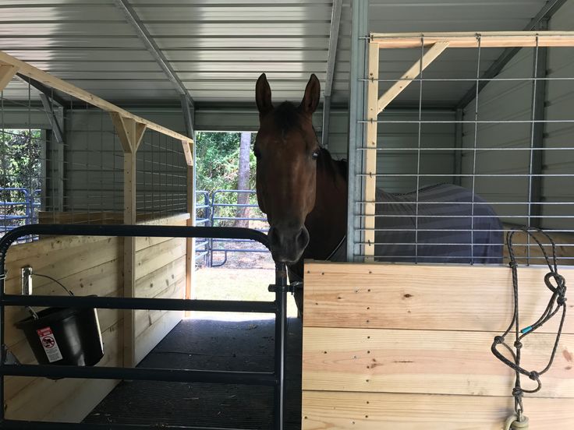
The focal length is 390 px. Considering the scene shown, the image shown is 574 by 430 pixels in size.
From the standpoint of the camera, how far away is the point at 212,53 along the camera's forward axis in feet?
14.7

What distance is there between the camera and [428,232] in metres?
2.13

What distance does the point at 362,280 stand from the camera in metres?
1.33

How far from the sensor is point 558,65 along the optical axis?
3.33m

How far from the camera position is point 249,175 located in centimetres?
1241

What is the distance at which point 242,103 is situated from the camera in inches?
230

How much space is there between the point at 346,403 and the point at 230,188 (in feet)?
40.6

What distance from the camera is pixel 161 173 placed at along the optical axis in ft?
19.6

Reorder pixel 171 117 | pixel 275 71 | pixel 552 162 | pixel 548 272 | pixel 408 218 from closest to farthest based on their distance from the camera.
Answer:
pixel 548 272 → pixel 408 218 → pixel 552 162 → pixel 275 71 → pixel 171 117

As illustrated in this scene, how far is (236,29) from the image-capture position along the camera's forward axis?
4.05 metres

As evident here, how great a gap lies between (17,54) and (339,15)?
3900 mm

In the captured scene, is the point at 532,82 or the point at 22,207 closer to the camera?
the point at 532,82

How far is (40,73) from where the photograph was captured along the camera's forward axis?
2055mm

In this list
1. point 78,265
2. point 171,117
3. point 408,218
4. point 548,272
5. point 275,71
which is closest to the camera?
point 548,272

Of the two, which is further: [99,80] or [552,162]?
[99,80]

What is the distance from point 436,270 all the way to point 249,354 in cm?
288

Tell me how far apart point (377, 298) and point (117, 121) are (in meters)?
2.60

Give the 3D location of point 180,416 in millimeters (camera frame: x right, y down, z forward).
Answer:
(-734, 1391, 2715)

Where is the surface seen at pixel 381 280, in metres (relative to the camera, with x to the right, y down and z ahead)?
(0.32, 0.22, 1.32)

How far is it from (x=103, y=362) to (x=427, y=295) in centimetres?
258

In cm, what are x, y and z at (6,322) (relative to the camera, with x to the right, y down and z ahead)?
(-140, 54, 197)

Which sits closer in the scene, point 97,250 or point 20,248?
point 20,248

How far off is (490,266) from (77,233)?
1417mm
